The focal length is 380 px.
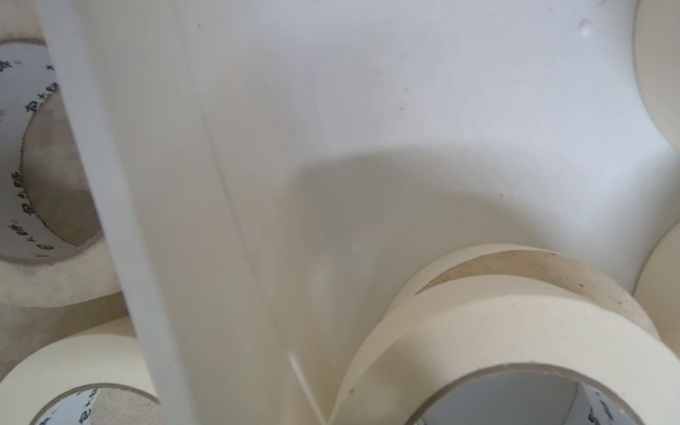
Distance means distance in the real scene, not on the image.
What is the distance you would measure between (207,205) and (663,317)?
17.1 centimetres

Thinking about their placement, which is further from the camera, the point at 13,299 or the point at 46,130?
the point at 46,130

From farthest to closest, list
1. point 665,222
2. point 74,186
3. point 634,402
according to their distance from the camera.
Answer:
point 74,186
point 665,222
point 634,402

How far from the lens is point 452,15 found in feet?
0.561

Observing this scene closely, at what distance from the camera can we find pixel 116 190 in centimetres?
9.4

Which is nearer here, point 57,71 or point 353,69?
point 57,71

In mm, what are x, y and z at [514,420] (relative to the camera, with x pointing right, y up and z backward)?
(81, -90, -161)

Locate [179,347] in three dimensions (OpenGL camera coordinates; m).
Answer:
(-0.037, -0.030, -0.093)

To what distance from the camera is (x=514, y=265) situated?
4.98 inches

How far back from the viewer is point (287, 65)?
0.179 metres

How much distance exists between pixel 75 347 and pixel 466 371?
0.149 m

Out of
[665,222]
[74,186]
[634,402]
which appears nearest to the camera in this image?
[634,402]

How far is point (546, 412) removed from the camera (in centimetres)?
15.8

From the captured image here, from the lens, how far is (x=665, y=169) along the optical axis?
15.5cm

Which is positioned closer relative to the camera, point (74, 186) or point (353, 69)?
point (353, 69)

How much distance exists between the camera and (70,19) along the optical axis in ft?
0.315

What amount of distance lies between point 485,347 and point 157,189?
0.306ft

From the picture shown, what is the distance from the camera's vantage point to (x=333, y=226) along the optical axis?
0.175 meters

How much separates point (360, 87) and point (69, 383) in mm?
164

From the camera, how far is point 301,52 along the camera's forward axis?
0.589ft

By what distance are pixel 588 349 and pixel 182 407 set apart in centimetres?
10.3

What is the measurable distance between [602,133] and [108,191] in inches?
7.15

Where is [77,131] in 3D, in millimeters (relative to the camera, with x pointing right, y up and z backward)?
(-58, 16, -95)
